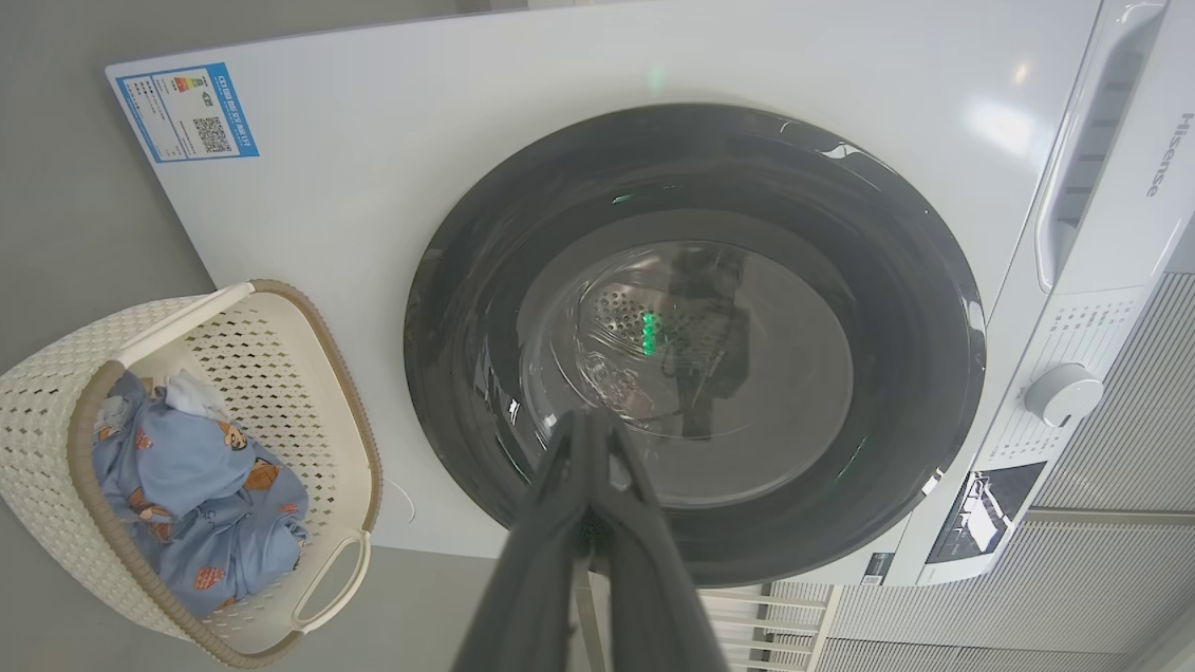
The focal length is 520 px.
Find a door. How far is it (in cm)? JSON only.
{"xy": [456, 362], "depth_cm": 43.0}
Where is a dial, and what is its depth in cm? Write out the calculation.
Position in the image: (1062, 394)
Opposite edges: (1038, 418), (1089, 372)
Span in pixels = sqrt((1089 - 1038)^2 + (418 - 372)^2) = 69 px
Physical span: about 5.0 cm
Distance = focal length * physical span / span in pixels = 520 * 5.0 / 69 = 37.7 cm
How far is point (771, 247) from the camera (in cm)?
37.9
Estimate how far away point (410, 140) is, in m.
0.36
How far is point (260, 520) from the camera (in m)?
0.41
